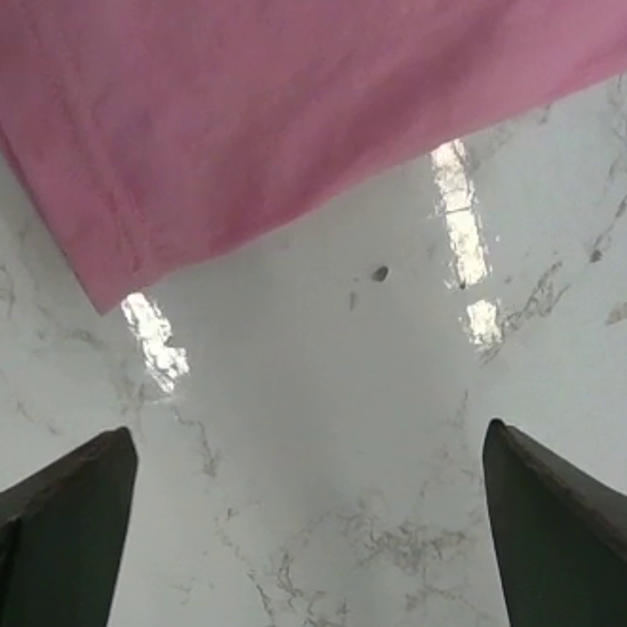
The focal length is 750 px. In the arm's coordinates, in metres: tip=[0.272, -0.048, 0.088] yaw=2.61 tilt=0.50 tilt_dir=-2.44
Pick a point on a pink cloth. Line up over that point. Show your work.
Pink cloth: pixel (190, 63)
Where the gripper would land: (259, 307)
Offset right in the picture ≈ -0.015 m
Offset up in the picture ≈ 0.069 m
Picture right, in the arm's axes = (cos(yaw), sin(yaw)) = (cos(2.61), sin(2.61)) = (-0.862, 0.507)
Picture up, in the arm's axes = (-sin(yaw), cos(yaw)) = (-0.507, -0.862)
Move = offset right · picture right + offset up · picture up = -0.015 · (-0.862, 0.507) + 0.069 · (-0.507, -0.862) = (-0.022, -0.067) m
Target = tip + move = (0.272, -0.048) + (-0.022, -0.067) = (0.250, -0.115) m
Length of the move = √((-0.022)² + (-0.067)²) = 0.071 m
Lined up before the move (within 0.02 m)? 0.071 ≥ 0.02, so no
